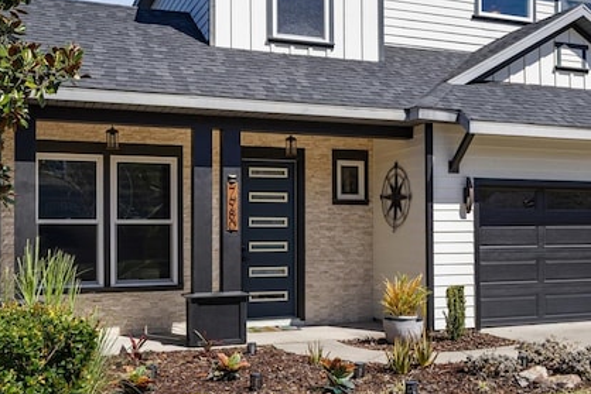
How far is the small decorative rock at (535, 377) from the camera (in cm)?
737.5
